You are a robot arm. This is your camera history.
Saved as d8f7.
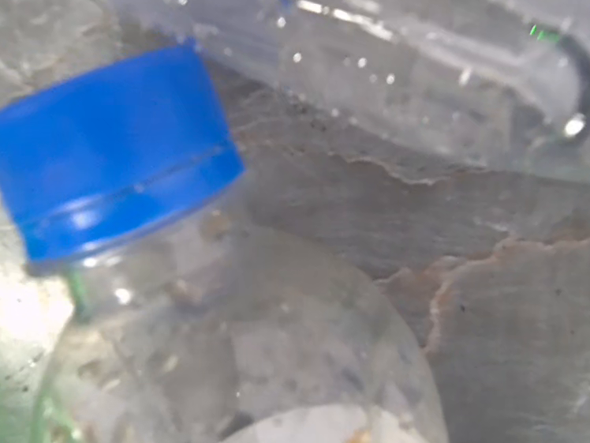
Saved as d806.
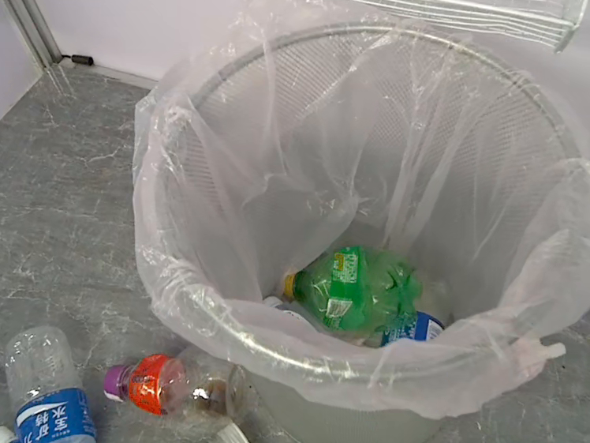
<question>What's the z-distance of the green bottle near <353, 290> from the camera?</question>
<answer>0.530 metres</answer>
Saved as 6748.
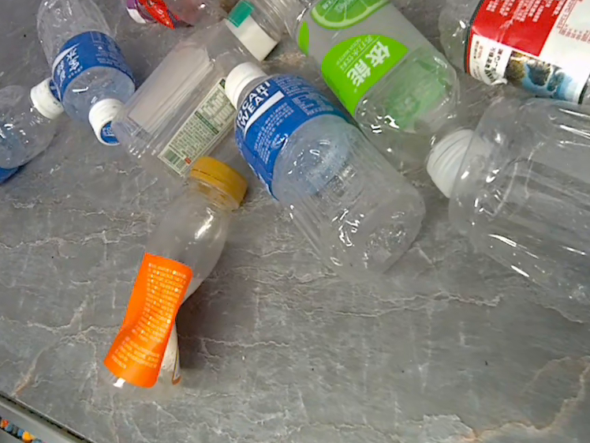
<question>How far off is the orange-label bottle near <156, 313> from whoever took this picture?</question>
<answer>0.328 metres</answer>
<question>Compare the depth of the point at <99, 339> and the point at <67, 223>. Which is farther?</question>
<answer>the point at <67, 223></answer>
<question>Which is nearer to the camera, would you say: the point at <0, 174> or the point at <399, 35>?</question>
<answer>the point at <399, 35></answer>
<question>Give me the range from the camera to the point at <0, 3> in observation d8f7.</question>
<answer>0.094 metres</answer>
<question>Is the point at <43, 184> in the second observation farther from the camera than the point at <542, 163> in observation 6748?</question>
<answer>yes</answer>
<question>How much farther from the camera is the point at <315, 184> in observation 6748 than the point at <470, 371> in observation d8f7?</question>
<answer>0.174 metres</answer>
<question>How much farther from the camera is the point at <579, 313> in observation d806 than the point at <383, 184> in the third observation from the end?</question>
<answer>0.157 metres</answer>
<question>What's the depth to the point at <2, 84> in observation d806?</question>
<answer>0.841 metres</answer>
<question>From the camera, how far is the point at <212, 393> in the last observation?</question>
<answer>0.358 metres</answer>
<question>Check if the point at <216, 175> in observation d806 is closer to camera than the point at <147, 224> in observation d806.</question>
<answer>no</answer>
